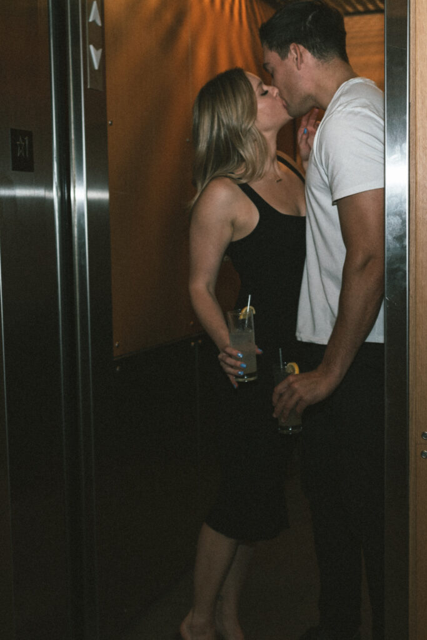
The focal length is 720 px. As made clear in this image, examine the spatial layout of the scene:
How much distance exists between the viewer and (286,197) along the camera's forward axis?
2068 millimetres

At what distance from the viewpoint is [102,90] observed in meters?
1.90

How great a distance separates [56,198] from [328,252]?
0.70 metres

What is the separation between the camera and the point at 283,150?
3.75 m

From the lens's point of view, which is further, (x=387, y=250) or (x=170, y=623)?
(x=170, y=623)

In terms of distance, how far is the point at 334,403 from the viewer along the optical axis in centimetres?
166

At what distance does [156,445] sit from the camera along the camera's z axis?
7.45 feet

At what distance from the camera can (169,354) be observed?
2.33m

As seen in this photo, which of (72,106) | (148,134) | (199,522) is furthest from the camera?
(199,522)

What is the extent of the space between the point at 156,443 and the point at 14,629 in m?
0.72

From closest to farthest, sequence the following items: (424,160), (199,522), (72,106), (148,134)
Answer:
(424,160) → (72,106) → (148,134) → (199,522)

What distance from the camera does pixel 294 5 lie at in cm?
171

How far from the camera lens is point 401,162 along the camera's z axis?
1293 millimetres

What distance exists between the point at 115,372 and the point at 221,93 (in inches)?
34.2

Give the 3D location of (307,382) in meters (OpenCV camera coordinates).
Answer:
(0.20, 0.14, 1.56)

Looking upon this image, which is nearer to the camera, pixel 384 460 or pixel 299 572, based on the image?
pixel 384 460

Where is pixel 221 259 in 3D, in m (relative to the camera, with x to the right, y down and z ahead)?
(0.02, -0.17, 2.01)

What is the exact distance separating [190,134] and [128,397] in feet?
3.13

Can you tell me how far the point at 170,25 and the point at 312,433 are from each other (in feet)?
4.54

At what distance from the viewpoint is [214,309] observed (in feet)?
6.58

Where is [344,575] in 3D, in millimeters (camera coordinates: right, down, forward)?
(337, 658, 1859)

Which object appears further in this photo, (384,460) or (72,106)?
(72,106)

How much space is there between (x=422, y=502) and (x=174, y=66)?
5.25ft
